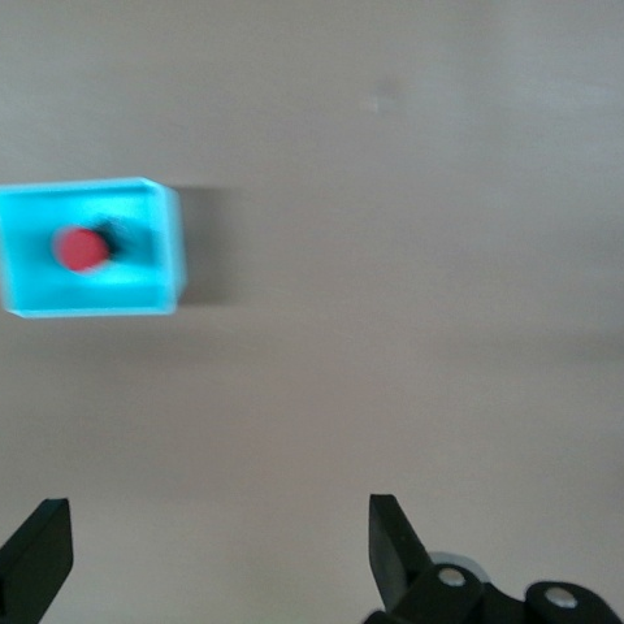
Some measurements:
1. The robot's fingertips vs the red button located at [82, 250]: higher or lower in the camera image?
The robot's fingertips are lower in the camera image.
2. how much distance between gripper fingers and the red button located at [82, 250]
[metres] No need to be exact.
The fingertips are 0.29m from the red button located at [82, 250].
